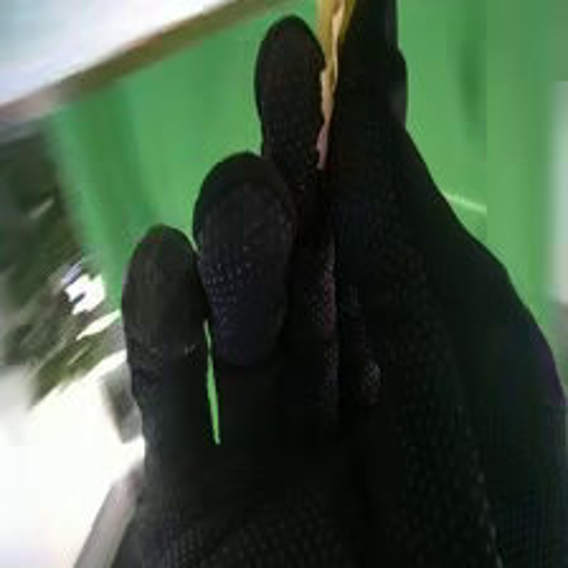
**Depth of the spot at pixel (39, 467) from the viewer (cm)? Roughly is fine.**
252

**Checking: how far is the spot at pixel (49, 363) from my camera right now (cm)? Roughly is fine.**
247

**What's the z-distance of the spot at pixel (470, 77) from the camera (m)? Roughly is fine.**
1.10

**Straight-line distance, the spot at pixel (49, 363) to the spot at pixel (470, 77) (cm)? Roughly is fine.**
320

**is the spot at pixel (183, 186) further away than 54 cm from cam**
yes

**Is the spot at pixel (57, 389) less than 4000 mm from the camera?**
yes

